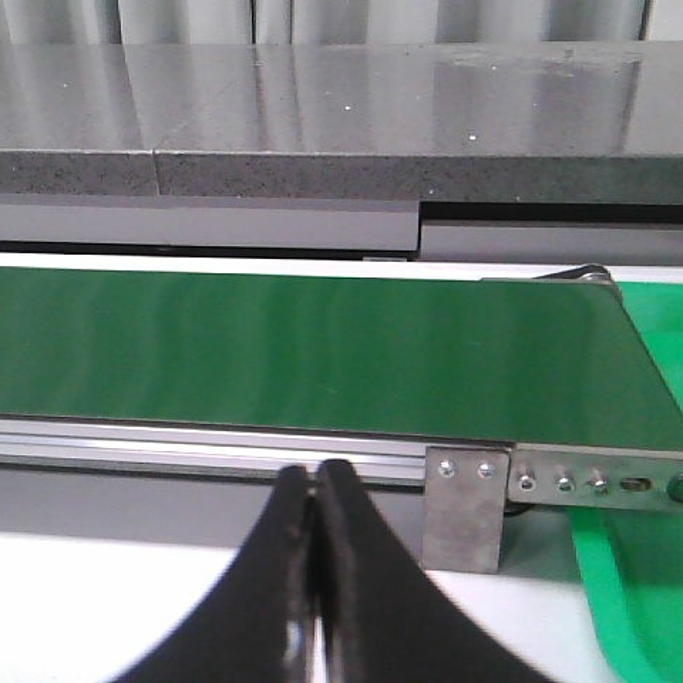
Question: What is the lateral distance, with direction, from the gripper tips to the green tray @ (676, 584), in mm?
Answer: Around 153 mm to the right.

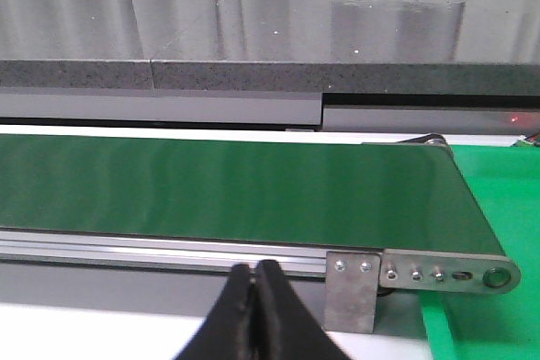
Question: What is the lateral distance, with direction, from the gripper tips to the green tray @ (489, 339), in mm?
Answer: Around 154 mm to the right.

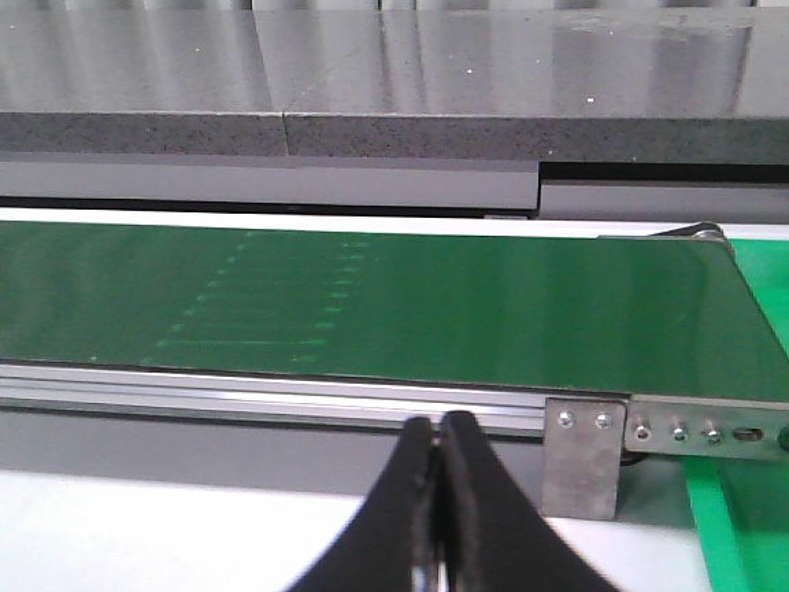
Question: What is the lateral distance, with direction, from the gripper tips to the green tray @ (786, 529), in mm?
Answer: Around 153 mm to the right.

